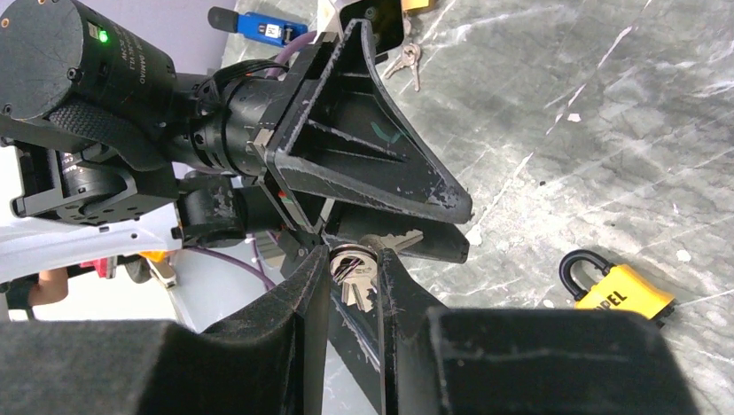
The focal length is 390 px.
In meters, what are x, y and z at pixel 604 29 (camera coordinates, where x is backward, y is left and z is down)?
(-0.253, -0.159, -0.119)

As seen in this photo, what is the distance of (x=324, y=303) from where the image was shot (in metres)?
0.09

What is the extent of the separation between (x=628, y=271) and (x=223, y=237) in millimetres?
392

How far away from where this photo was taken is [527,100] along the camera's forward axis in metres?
0.29

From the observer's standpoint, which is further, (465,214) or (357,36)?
(357,36)

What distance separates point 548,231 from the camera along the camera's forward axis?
293mm

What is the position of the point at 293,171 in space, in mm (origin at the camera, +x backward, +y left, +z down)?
(-161, 31, -15)

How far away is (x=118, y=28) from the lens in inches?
6.72

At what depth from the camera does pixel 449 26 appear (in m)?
0.33

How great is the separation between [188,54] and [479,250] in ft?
1.84

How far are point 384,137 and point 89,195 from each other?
0.590ft

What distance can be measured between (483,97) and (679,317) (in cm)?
20.7

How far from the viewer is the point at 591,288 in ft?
0.83

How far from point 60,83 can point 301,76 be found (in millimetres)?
98

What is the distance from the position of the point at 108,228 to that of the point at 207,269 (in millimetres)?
385

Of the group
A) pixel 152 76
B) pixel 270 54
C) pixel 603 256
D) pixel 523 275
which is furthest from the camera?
pixel 270 54

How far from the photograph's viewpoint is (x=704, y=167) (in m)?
0.23

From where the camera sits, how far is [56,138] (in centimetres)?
18.5

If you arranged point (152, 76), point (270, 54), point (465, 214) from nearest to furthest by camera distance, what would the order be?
1. point (465, 214)
2. point (152, 76)
3. point (270, 54)

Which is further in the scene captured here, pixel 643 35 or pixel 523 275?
pixel 523 275

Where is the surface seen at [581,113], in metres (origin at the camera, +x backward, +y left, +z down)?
(-0.268, -0.152, -0.066)

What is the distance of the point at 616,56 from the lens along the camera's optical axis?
250 millimetres

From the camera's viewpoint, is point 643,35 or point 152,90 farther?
point 643,35
